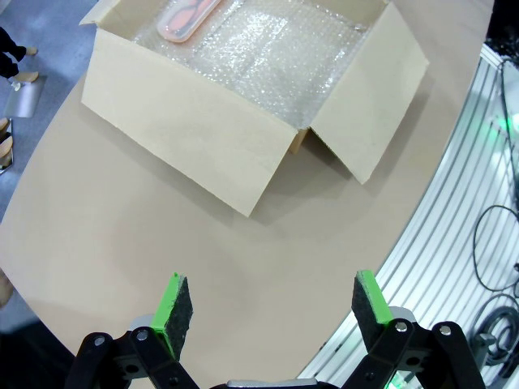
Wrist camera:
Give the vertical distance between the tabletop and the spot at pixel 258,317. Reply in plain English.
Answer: Its height is 0.0 inches.
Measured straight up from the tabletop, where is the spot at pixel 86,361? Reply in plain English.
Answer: Its height is 12.9 inches.
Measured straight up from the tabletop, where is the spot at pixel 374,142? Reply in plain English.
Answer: Its height is 2.0 inches.
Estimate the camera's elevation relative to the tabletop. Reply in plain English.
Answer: It's 16.0 inches up.
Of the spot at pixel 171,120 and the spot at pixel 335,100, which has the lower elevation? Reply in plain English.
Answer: The spot at pixel 171,120 is lower.
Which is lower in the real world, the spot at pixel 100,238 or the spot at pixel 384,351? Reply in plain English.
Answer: The spot at pixel 100,238 is lower.
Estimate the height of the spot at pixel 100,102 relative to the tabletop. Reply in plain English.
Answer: Its height is 1.5 inches.
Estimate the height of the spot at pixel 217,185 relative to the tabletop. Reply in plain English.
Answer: It's 1.5 inches up.
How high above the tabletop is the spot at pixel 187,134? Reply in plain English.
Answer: It's 2.3 inches up.
